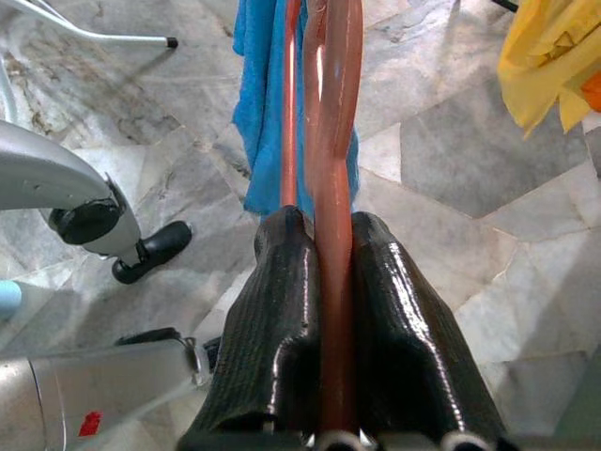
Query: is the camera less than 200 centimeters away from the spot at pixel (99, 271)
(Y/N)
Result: Y
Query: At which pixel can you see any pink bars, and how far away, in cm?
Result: (334, 142), 9 centimeters
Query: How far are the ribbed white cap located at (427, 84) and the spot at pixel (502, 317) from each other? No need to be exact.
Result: I don't see the ribbed white cap anywhere in the frame.
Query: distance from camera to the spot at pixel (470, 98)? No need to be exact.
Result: Depth: 94 centimeters.
